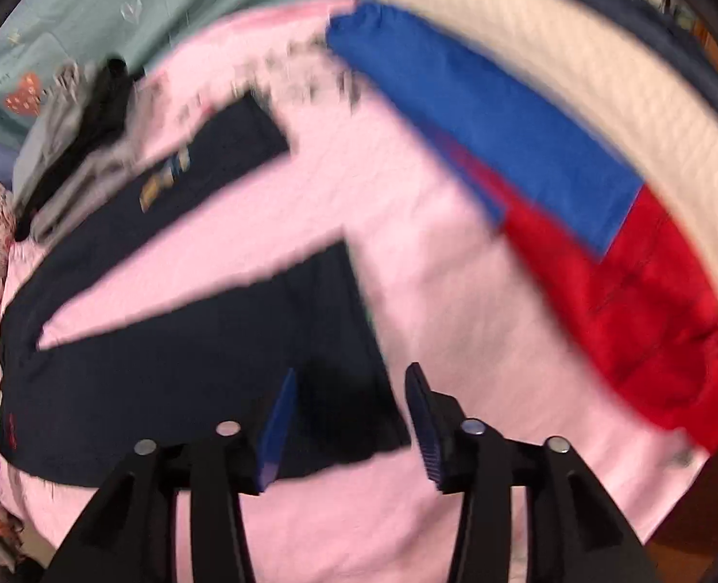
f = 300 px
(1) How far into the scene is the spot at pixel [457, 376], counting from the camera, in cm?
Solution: About 14.6 cm
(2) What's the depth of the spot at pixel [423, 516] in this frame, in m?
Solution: About 0.118 m
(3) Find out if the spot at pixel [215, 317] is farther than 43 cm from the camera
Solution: Nope
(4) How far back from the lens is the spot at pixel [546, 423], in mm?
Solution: About 128 mm
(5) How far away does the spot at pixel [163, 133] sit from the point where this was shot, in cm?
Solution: About 27.5 cm
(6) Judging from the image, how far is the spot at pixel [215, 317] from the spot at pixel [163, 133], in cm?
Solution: About 28.3 cm
